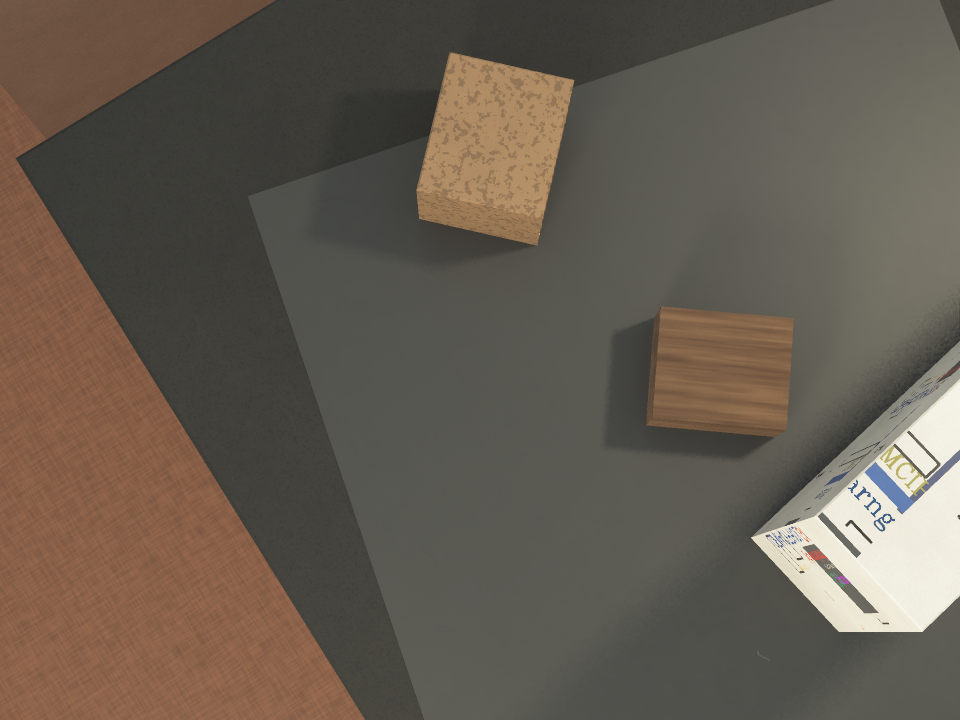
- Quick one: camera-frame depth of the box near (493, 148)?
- 33.4 inches.
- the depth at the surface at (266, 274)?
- 35.4 inches.
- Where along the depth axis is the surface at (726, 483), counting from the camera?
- 34.9 inches.
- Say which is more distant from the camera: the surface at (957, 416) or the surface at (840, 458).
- The surface at (840, 458).
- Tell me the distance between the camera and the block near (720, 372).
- 34.0 inches.
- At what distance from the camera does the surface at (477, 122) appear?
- 33.4 inches.
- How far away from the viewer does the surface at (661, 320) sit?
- 34.1 inches.
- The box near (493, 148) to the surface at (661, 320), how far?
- 4.4 inches.
